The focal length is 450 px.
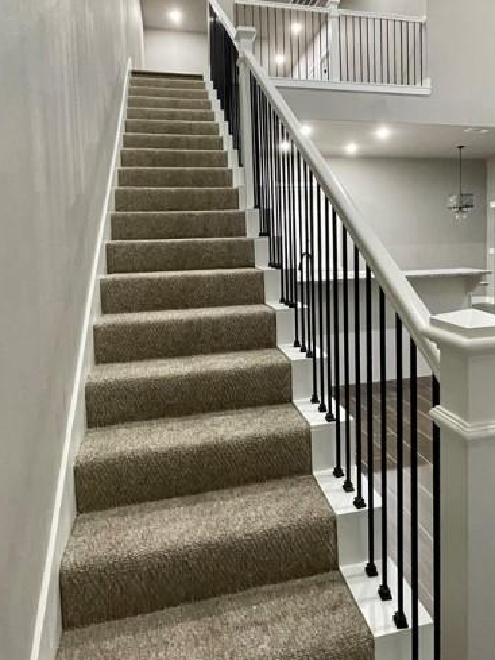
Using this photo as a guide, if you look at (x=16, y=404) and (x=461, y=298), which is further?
(x=461, y=298)

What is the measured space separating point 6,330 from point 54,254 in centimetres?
48

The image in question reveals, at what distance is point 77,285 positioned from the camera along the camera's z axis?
1760 millimetres

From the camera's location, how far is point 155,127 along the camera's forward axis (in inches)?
143

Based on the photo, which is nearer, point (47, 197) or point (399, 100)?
point (47, 197)

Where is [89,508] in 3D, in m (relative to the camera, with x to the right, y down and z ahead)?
(-0.51, 0.57, 1.63)

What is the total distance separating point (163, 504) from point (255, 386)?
1.78 feet

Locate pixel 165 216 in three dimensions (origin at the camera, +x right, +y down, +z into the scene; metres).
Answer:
(-0.48, -0.68, 2.62)

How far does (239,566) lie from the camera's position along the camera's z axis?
58.0 inches

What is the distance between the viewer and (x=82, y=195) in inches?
72.7

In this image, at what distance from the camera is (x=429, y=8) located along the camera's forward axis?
17.6 feet

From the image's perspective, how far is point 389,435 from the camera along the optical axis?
3148mm

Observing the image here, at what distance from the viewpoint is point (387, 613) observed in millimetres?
1398

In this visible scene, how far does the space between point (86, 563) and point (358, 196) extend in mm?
7765

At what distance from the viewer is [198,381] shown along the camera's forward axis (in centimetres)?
187

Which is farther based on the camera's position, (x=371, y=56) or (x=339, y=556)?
(x=371, y=56)

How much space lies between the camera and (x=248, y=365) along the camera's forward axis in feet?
6.29

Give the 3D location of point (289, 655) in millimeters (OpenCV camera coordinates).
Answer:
(110, 800, 1283)

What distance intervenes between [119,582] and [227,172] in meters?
2.43

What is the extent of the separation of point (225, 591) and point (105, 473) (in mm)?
519

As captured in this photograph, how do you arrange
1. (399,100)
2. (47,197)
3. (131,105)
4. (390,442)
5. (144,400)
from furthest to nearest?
(399,100), (131,105), (390,442), (144,400), (47,197)

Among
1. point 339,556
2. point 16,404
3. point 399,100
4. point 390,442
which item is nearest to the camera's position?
point 16,404

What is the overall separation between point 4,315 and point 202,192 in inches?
80.2
